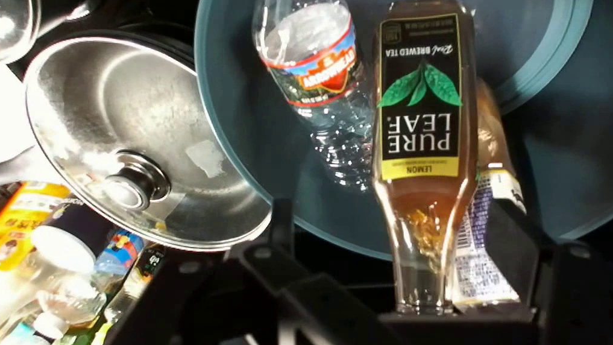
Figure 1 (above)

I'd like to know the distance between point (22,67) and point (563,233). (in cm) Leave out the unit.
54.7
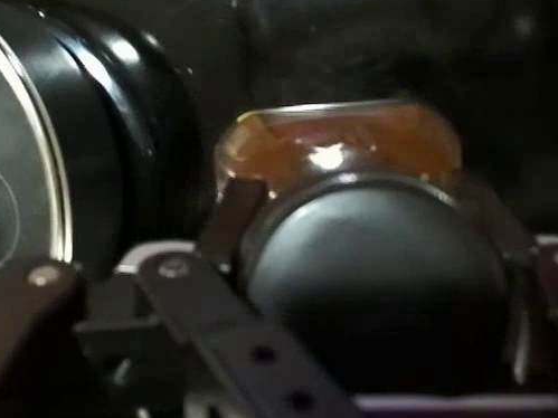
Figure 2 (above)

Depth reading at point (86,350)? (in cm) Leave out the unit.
11.4
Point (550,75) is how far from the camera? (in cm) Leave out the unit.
33.9
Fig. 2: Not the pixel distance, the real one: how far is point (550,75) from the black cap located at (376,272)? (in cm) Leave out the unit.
23.7
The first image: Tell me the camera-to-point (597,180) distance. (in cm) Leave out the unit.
29.8
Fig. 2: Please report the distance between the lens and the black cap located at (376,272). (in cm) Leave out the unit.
13.1
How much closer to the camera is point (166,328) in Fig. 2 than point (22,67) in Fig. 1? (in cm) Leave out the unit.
37.9
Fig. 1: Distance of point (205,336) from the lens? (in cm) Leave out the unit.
11.4
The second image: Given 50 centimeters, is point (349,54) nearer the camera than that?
Yes
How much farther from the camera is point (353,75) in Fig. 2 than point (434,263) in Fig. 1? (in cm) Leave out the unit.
12.9
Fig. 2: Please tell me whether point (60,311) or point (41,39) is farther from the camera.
point (41,39)
